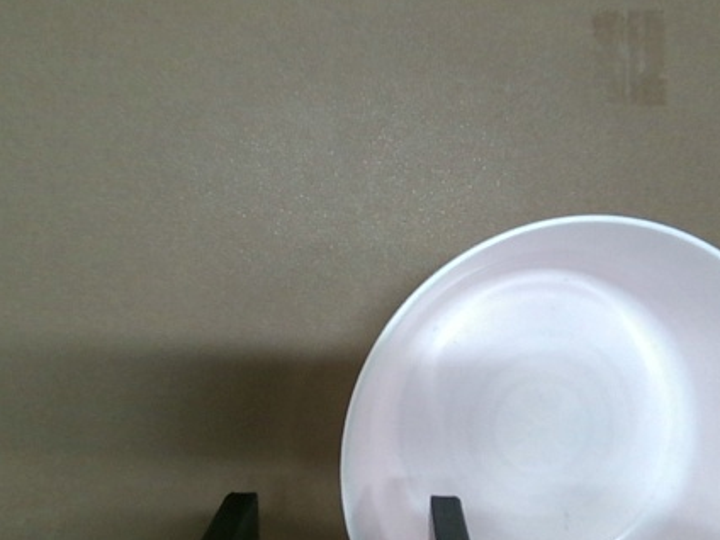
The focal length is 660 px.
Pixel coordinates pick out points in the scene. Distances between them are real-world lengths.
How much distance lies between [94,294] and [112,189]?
3.0 centimetres

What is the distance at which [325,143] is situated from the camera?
0.611ft

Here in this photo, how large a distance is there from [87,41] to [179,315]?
7.9 centimetres

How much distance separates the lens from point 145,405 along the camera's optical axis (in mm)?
184

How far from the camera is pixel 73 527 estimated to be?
0.602ft

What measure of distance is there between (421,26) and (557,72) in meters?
0.04

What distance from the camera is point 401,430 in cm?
18.4

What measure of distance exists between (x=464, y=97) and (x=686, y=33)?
0.07 m

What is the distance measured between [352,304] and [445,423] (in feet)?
0.14

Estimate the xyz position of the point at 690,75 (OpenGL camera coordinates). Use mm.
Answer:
(97, 57, -190)

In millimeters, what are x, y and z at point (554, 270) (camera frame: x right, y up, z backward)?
(55, 0, -184)

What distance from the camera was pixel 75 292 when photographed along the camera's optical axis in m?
0.18

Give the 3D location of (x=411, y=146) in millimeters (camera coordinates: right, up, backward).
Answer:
(15, 35, -187)

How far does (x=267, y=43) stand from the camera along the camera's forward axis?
7.32 inches

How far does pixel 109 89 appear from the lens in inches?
7.26

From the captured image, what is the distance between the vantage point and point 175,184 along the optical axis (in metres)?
0.18

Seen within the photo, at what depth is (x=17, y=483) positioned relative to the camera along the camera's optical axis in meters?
0.18

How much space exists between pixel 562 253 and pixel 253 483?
107mm
